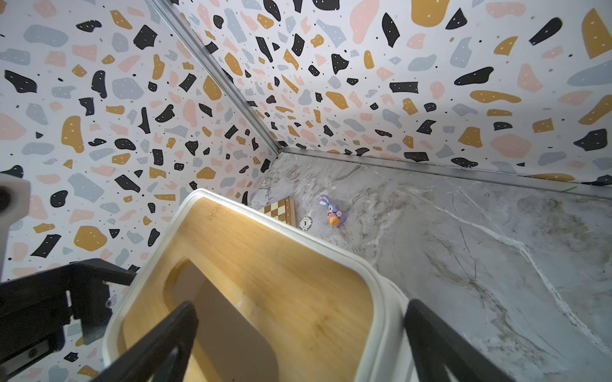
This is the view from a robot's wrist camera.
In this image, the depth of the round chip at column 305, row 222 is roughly 61.4 centimeters.
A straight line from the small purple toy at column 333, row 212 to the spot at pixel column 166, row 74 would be 57.1 centimeters long.
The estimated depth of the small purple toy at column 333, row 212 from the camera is 54.9 centimeters.
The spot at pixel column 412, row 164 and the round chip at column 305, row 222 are 31.9 centimeters apart.
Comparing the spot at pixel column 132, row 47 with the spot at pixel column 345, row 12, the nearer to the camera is the spot at pixel column 345, row 12.
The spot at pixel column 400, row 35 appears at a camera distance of 35.0 centimeters.
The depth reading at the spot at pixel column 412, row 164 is 55.0 centimeters.
